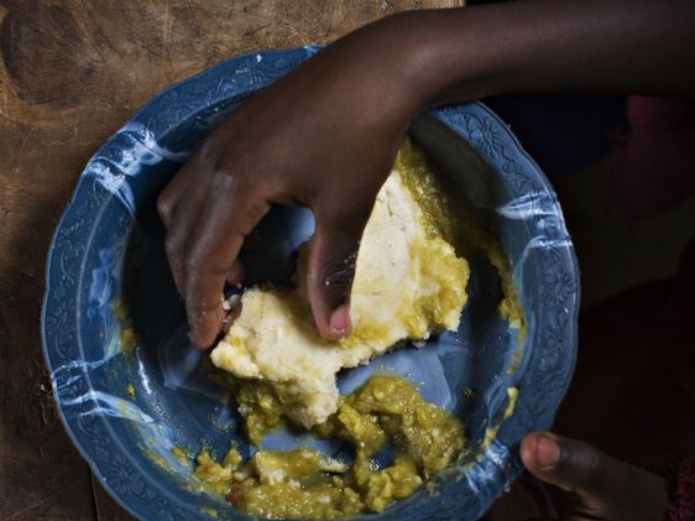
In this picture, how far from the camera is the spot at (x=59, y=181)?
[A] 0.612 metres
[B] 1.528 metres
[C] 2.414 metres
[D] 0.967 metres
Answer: A
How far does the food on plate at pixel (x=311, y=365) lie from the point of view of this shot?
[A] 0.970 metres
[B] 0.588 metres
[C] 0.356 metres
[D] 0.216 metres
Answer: B
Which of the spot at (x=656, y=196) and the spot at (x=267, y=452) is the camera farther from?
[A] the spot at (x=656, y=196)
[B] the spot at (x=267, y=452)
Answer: A
